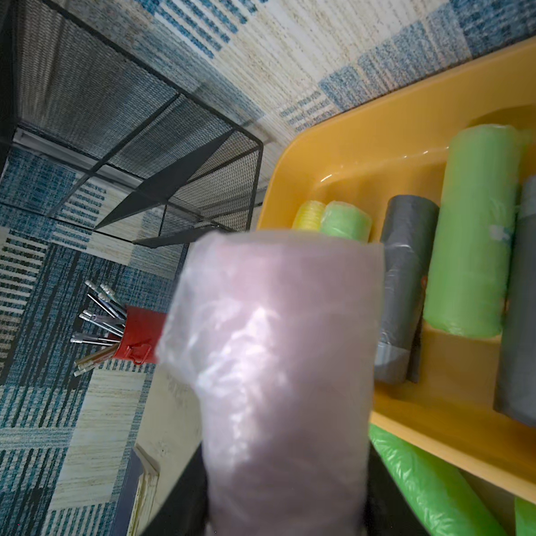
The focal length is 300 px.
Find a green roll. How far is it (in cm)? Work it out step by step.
Location: (468, 272)
Edges: (460, 335), (486, 125)
Size in the image = √((486 − 460)² + (335 − 125)²) = 212 px
Actual size ≈ 14.6 cm
Depth = focal length × actual size / size in the image = 300 × 14.6 / 212 = 20.7 cm
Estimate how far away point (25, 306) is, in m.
0.57
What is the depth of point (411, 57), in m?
0.27
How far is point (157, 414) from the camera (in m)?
0.59
